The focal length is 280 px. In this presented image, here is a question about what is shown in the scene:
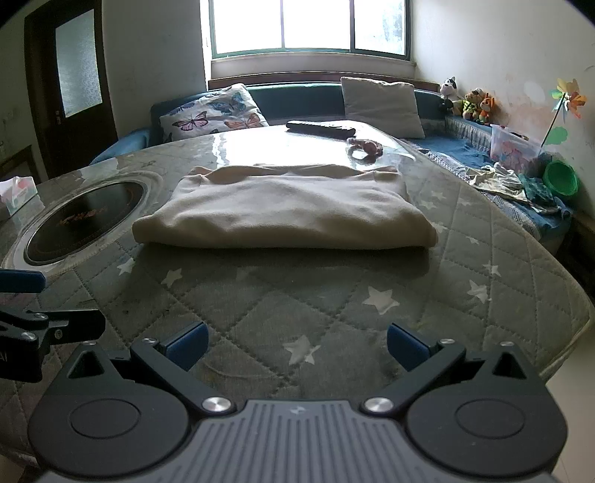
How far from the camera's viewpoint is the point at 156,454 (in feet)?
0.12

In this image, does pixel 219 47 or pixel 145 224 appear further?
pixel 219 47

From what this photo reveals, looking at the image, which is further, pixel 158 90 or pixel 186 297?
pixel 158 90

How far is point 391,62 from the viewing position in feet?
7.24

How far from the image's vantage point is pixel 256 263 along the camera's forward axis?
0.747 feet

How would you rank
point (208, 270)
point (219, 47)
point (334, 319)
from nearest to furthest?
point (334, 319)
point (208, 270)
point (219, 47)

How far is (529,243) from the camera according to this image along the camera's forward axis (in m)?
0.24

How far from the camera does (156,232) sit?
0.23 metres

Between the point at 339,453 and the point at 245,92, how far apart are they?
188.5 cm

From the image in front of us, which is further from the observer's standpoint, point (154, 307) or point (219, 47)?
point (219, 47)

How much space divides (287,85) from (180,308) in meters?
1.95

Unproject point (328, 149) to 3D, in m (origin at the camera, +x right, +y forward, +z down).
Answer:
(0.054, 0.467, -0.194)

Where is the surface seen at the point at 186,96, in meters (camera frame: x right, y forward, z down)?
(-0.817, 1.653, -1.186)

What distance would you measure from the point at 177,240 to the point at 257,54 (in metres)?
2.58

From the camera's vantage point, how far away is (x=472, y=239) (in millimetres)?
247

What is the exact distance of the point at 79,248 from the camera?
262mm

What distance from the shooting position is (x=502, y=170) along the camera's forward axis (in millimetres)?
1119

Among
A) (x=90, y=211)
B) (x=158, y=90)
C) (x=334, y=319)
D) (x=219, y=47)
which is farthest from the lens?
(x=219, y=47)

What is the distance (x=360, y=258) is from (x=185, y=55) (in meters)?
2.08

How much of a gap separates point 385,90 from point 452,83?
735 millimetres

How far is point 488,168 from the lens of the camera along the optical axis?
4.081ft

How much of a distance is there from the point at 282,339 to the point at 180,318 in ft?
0.25

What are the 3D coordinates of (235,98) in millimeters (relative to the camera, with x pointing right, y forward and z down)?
(-390, 1497, -999)
